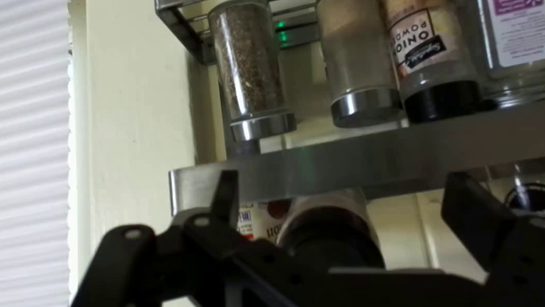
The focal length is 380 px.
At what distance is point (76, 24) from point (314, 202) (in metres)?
0.40

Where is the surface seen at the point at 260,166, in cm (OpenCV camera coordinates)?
(-0.6, 0.6, 19.2)

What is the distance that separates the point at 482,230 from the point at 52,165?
1.364ft

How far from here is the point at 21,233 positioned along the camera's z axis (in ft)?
1.32

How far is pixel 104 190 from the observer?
0.28 meters

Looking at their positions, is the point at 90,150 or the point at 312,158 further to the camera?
the point at 90,150

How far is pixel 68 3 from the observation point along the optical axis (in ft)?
1.47

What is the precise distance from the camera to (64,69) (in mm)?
430

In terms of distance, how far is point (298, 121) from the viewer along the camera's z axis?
283 millimetres

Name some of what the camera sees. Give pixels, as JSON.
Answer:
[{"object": "dark-topped clear jar", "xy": [329, 227]}]

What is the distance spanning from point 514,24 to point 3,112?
1.631ft

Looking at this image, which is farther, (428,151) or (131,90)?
(131,90)

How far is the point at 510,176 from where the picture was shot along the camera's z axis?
21.2cm

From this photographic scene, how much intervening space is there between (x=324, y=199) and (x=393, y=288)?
8.6 cm

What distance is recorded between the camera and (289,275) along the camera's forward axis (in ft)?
0.28

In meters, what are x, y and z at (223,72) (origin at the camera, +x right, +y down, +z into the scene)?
(-0.032, -0.054, 0.251)

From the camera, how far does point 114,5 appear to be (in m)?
0.31

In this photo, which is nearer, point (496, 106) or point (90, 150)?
point (496, 106)
